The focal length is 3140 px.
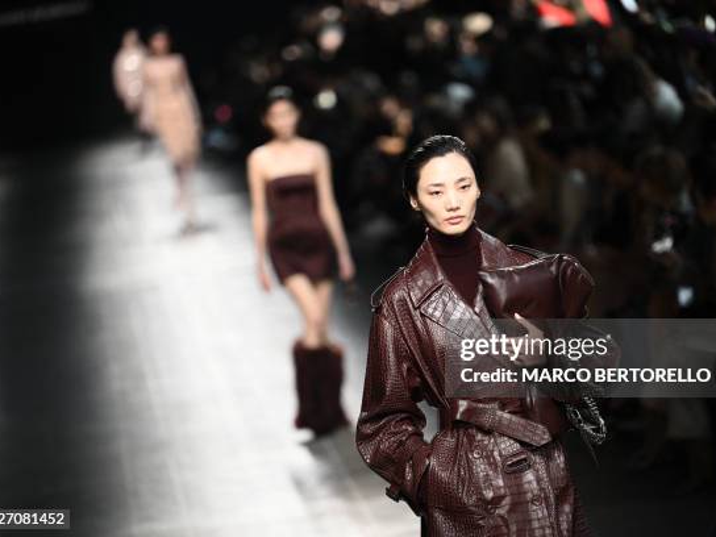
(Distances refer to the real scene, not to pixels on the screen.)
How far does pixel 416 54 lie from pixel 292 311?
908cm

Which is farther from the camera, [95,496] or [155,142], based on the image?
[155,142]

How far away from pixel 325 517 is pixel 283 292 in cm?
906

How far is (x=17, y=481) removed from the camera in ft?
46.4

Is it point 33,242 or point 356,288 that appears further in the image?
point 33,242

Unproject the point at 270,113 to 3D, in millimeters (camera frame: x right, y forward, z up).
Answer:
(-412, 14783, 727)

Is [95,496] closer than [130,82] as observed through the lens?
Yes

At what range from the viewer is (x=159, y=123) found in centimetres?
2649

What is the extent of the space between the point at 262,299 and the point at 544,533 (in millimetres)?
14198

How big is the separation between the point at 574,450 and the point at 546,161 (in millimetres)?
5401

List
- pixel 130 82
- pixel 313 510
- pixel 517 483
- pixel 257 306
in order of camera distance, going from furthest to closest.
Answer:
pixel 130 82 → pixel 257 306 → pixel 313 510 → pixel 517 483

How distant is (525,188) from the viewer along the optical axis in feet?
62.7

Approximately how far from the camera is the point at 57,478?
14147 mm

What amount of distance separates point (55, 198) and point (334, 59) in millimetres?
3419

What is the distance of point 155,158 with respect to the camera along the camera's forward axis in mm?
38981

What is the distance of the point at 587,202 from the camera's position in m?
16.6

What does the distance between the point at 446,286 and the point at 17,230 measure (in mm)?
22343

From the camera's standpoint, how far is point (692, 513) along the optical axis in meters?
11.6

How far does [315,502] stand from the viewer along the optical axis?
507 inches

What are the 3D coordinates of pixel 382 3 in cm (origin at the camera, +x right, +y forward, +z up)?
(26, 3372, 285)

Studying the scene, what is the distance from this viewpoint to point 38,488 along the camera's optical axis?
13858 millimetres

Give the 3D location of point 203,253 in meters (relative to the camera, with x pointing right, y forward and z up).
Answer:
(-1.24, 25.15, 0.12)

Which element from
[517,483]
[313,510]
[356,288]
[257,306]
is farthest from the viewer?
[257,306]
